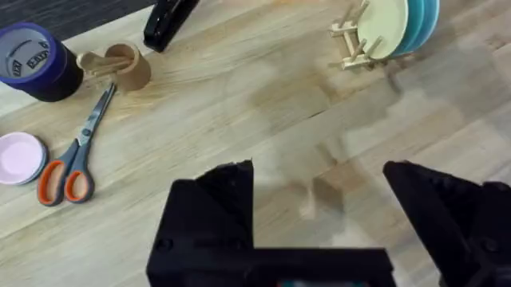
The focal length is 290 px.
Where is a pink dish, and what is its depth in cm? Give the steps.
Position in the image: (20, 155)
Edge pixels: (24, 132), (24, 183)
Size in pixels = 183 - 132 = 51 px
Real size ≈ 7.8 cm
Depth = focal length * real size / size in pixels = 290 * 7.8 / 51 = 44.4 cm
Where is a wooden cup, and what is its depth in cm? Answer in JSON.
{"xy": [125, 71], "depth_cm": 43.0}
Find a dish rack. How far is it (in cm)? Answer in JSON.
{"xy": [351, 44], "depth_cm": 51.3}
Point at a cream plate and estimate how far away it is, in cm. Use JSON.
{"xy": [382, 28], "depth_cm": 44.8}
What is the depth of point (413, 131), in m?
0.49
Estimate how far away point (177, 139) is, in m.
0.47
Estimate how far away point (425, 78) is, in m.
0.51
